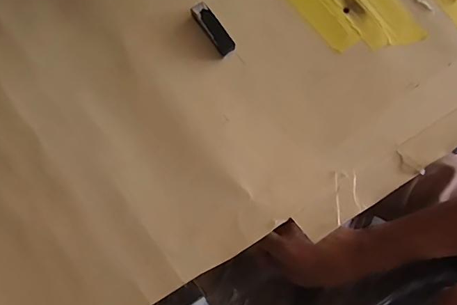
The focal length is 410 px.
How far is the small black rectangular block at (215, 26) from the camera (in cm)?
25.3
